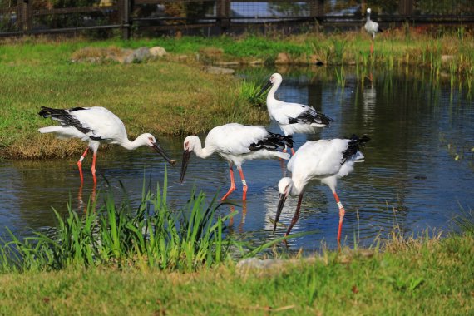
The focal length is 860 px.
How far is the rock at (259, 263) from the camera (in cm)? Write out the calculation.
Opposite edges: (240, 260), (280, 264)
Real size: about 28.4 cm
Size in the image = sqrt((280 - 240)^2 + (264 - 260)^2) = 40 px
Distance = focal length * real size / size in the image = 860 * 28.4 / 40 = 610.6 cm
